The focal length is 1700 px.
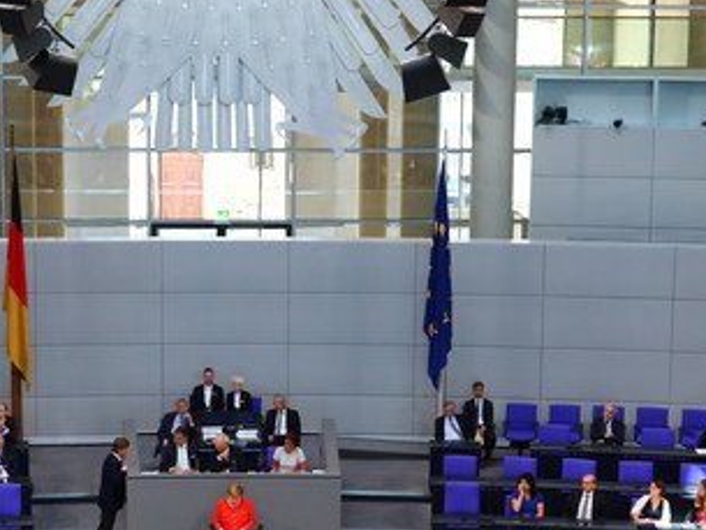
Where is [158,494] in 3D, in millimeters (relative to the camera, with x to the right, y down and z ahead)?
(-1910, 2247, 16621)

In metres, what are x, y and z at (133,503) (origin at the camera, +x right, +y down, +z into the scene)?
(-2.16, 2.33, 16.58)

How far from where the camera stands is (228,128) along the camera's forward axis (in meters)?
18.7

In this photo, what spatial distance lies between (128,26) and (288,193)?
5.53 m

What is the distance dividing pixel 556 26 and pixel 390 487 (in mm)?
7906

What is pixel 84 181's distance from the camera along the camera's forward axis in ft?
76.4

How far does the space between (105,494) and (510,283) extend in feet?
19.8

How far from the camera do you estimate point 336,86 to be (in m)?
19.0

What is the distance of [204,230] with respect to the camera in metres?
22.6

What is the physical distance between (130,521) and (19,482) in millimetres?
1489

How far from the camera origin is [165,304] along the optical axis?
20.4m

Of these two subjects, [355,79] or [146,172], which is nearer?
[355,79]

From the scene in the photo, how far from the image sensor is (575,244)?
20532mm

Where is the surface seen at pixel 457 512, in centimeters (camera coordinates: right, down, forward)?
(105, 252, 1750)

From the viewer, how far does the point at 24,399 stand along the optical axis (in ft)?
66.8

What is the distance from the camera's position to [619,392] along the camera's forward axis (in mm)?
20750

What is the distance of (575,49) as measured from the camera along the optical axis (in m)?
23.9

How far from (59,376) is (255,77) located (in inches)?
178

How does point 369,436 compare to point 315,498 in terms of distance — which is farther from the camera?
point 369,436

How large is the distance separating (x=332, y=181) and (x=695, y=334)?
19.0 feet

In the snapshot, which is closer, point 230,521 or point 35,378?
point 230,521
